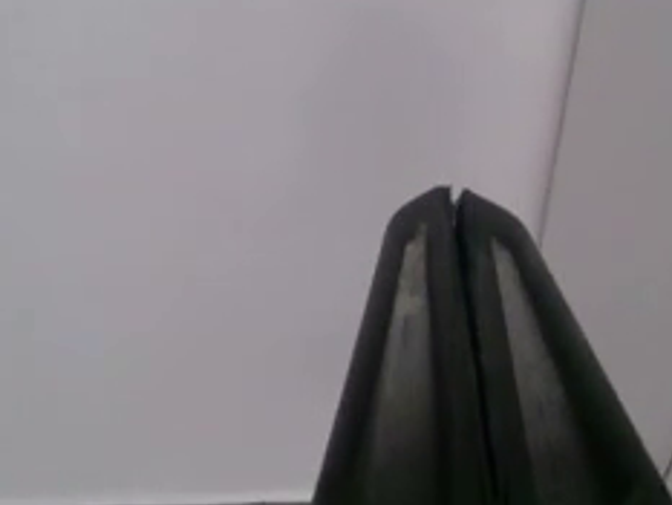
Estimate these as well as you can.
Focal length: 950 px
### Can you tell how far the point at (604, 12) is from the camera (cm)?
59.0

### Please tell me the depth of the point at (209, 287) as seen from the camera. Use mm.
824

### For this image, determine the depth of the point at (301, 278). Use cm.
82.1

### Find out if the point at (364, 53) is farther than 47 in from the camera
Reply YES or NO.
NO

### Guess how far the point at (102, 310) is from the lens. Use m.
0.840

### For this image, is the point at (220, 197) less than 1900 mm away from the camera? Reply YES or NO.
YES

